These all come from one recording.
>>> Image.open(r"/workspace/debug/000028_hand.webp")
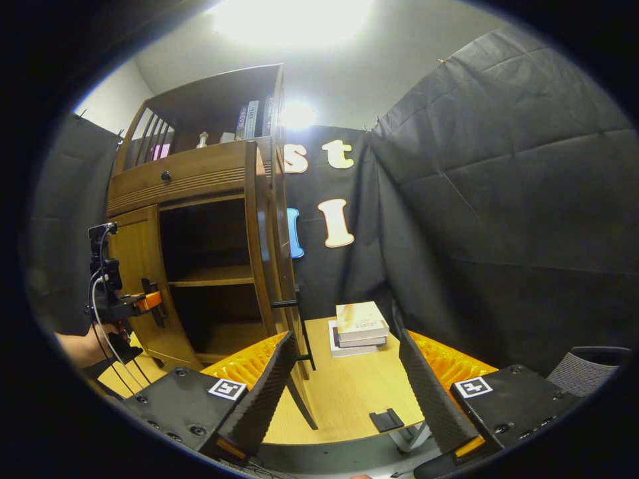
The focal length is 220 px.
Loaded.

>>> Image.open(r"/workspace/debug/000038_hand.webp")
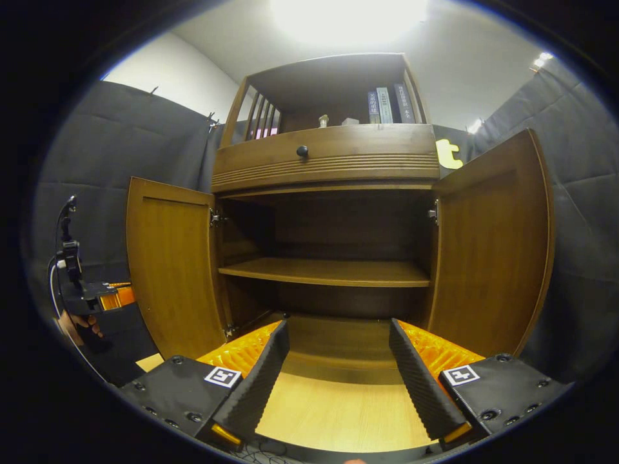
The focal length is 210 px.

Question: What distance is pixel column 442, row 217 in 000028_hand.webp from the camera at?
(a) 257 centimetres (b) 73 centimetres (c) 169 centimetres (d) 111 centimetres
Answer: b

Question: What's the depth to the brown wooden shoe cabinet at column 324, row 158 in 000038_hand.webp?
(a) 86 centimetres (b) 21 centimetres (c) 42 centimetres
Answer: c

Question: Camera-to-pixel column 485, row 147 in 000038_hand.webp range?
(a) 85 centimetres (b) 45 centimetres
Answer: a

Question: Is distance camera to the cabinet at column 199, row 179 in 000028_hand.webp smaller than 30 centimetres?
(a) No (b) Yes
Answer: a

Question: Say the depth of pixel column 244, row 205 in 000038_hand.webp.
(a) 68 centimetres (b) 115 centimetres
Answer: a

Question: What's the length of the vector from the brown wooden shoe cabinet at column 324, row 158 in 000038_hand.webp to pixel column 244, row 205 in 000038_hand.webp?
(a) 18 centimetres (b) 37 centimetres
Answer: b

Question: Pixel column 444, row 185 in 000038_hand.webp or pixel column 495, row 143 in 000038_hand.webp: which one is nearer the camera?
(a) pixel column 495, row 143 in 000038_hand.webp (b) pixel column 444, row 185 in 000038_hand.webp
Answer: b

